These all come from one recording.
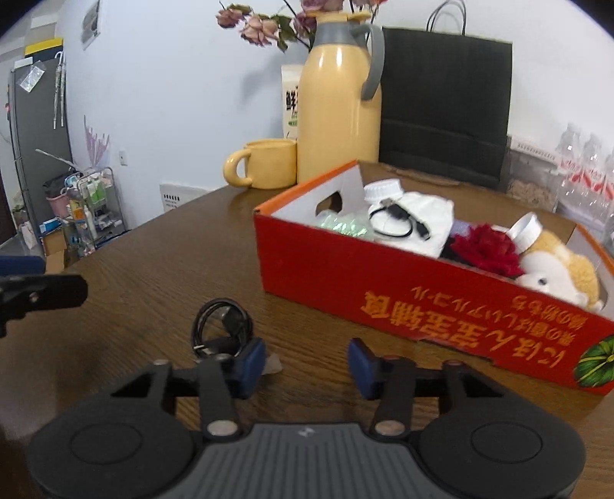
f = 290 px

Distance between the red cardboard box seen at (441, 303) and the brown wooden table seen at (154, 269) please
27 cm.
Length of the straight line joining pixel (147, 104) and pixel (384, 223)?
125 cm.
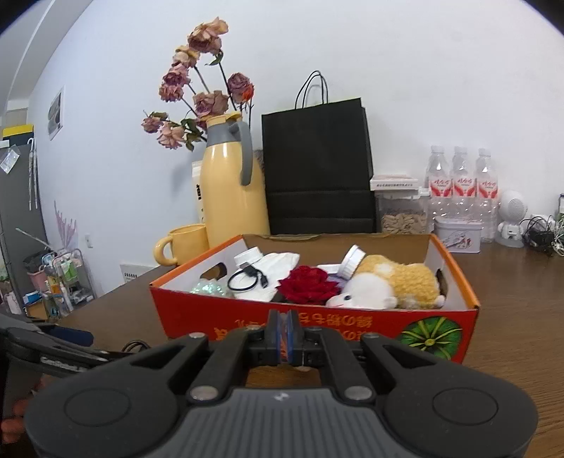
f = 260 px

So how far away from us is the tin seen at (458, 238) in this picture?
45 cm.
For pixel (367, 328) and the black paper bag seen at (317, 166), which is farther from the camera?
The black paper bag seen at (317, 166).
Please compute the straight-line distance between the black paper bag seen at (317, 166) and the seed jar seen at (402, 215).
21 cm.
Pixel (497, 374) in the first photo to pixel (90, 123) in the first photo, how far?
221 cm.
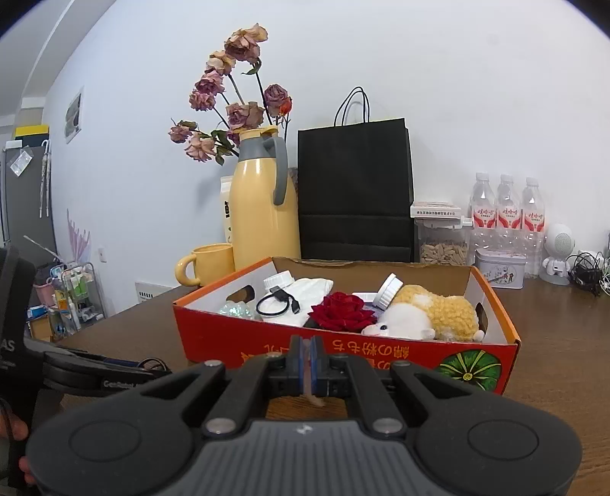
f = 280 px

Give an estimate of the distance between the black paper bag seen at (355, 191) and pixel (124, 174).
113 cm.
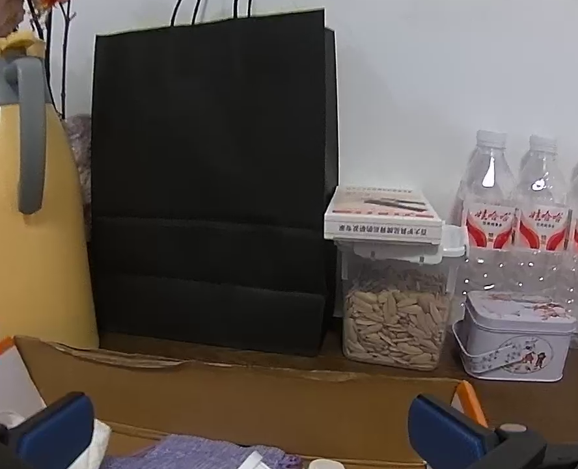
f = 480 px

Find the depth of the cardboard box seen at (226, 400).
30 cm.
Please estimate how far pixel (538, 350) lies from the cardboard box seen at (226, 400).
30 cm.
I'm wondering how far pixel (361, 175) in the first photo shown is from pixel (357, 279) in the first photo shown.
24 cm.
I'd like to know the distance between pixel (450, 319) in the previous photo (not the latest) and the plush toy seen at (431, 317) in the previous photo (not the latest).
2 cm.
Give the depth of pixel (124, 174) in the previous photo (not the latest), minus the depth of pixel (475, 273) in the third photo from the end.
73 cm.
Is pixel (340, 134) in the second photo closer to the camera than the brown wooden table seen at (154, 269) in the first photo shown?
No.
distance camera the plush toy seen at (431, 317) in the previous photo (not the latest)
25 cm.
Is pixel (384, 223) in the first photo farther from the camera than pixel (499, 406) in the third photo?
Yes.
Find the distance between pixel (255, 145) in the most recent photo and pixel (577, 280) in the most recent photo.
37 cm.
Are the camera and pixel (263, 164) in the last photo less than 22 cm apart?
No.
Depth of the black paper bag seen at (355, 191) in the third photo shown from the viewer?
57 cm.
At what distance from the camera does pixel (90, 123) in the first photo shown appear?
127 cm.
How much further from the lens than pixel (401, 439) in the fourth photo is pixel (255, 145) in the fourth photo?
15 cm.
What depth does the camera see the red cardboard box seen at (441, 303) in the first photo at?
16 cm.
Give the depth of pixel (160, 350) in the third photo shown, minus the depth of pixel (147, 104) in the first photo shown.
-60 cm.
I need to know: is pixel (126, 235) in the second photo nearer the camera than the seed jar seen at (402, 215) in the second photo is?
No.
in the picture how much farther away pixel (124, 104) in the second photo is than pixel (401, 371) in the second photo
82 cm.
